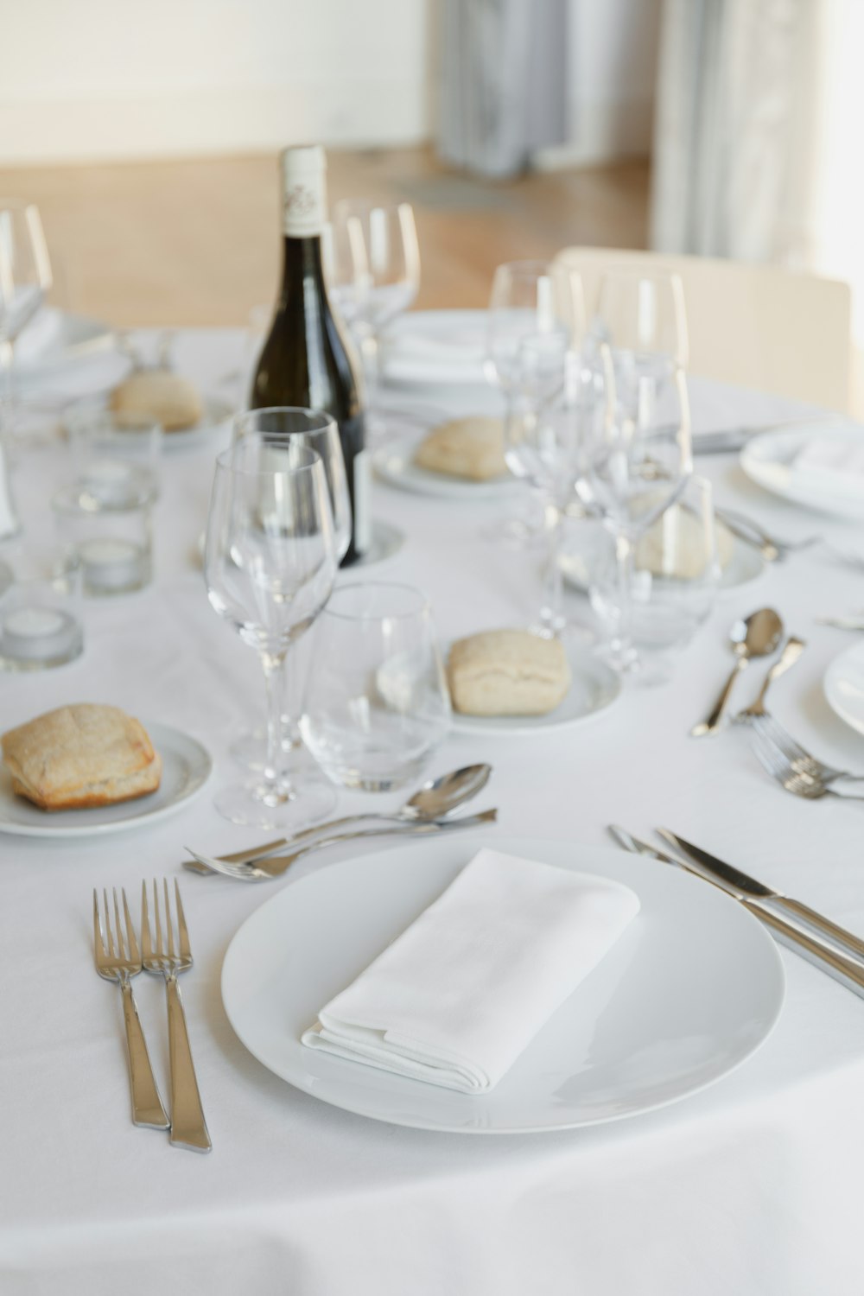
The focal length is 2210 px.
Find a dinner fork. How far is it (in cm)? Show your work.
Position in the image: (178, 1028)
Edge pixels: (155, 880), (193, 1150)
Span in the image = sqrt((193 - 155)^2 + (1150 - 880)^2) = 273 px
Real span ≈ 12.5 cm
Depth = focal length * real span / span in the image = 2210 * 12.5 / 273 = 101.2 cm
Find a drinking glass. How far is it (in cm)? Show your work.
Position in the image: (270, 594)
Edge pixels: (266, 435), (274, 827)
Span in the image = sqrt((274 - 266)^2 + (827 - 435)^2) = 392 px
Real span ≈ 21.2 cm
Depth = focal length * real span / span in the image = 2210 * 21.2 / 392 = 119.5 cm
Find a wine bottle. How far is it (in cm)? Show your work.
Position in the image: (311, 336)
Edge pixels: (288, 149), (346, 565)
Span in the image = sqrt((346 - 288)^2 + (565 - 149)^2) = 420 px
Real span ≈ 31.0 cm
Depth = focal length * real span / span in the image = 2210 * 31.0 / 420 = 163.1 cm
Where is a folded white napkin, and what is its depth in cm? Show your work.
Position in the image: (475, 974)
Edge pixels: (339, 1057), (618, 883)
Span in the image = sqrt((618 - 339)^2 + (1057 - 883)^2) = 329 px
Real span ≈ 15.4 cm
Depth = focal length * real span / span in the image = 2210 * 15.4 / 329 = 103.4 cm
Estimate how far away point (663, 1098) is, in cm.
97.1
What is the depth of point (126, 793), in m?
1.21
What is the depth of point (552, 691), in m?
1.31
